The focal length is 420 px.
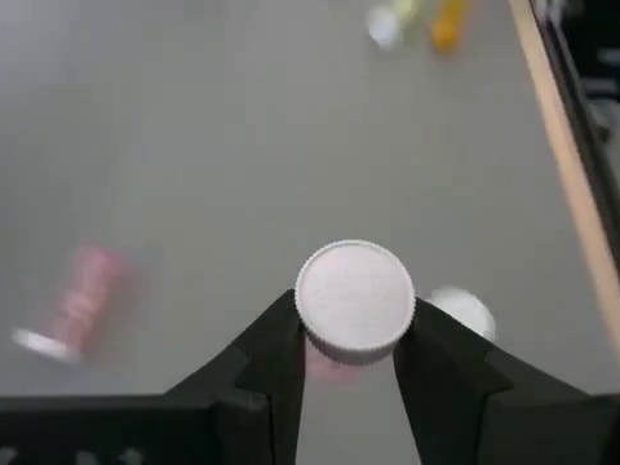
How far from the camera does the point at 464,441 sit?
0.212 ft

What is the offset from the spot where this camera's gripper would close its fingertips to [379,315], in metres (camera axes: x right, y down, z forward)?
(0.004, -0.003, -0.022)

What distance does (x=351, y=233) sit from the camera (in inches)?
10.50

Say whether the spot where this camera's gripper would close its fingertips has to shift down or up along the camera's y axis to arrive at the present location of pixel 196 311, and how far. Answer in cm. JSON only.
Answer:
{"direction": "down", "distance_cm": 2.6}

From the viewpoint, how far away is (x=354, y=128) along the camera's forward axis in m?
0.308

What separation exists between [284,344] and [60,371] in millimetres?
207

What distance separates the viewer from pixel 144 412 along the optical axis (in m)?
0.035

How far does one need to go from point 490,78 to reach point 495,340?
21.5 cm

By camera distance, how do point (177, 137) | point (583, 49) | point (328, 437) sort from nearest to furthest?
point (328, 437) < point (177, 137) < point (583, 49)

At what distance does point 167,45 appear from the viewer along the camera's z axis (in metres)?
0.351

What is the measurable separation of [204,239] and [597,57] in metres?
0.534

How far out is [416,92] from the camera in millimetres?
327

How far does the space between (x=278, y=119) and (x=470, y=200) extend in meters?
0.149

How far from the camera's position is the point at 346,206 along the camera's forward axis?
0.907 feet

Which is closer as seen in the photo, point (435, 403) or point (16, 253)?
point (435, 403)

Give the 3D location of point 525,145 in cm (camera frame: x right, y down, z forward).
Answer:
(15.6, -6.3, 30.3)

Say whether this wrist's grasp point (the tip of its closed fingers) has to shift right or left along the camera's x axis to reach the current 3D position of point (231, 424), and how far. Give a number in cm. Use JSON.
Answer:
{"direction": "left", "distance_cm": 1.8}

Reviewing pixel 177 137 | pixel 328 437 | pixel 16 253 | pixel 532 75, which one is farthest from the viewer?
pixel 532 75

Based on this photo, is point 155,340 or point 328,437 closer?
point 328,437

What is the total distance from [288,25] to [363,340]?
346mm

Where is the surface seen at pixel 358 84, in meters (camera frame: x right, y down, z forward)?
(0.038, -0.117, 0.330)

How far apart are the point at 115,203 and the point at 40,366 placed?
10.7 centimetres

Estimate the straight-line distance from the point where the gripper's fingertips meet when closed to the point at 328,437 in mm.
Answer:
130

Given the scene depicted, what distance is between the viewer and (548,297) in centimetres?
24.7

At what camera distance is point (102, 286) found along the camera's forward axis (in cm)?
24.8

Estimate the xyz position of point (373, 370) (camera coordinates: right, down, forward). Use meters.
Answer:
(0.035, 0.075, 0.226)
